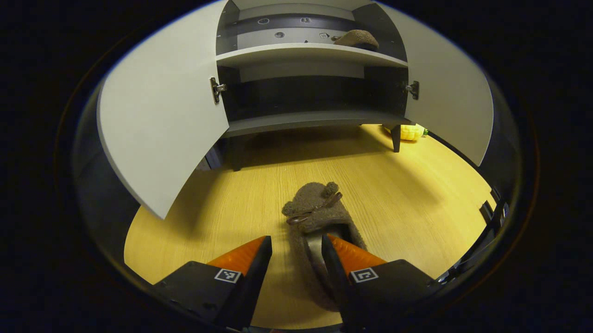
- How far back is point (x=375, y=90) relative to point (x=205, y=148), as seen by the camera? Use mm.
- 200 mm
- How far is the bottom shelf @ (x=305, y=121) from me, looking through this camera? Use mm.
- 277 mm
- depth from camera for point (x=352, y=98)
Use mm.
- 500 mm
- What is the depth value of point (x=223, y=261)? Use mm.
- 85 mm
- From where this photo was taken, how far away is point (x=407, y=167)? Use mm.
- 317 mm
